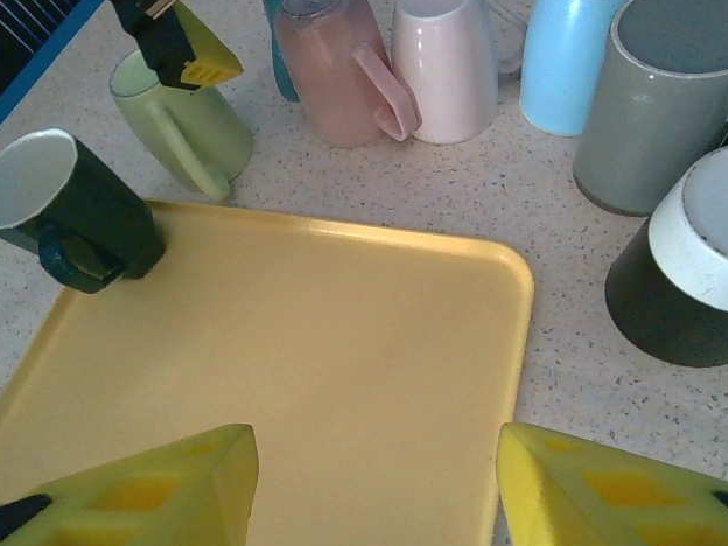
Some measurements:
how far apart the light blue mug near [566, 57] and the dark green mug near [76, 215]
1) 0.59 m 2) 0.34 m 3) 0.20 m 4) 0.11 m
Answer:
2
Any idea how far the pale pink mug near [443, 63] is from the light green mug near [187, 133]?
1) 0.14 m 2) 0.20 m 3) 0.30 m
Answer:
2
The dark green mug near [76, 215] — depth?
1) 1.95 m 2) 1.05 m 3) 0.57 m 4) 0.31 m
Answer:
4
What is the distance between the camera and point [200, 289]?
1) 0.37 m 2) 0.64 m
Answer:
1
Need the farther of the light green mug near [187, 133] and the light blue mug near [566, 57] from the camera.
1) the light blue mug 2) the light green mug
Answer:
2
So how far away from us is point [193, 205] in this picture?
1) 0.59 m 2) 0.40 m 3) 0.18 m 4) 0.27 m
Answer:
2
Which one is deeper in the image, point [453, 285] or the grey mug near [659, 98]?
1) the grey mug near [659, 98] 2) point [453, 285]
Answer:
2
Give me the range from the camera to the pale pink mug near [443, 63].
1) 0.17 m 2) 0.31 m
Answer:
2
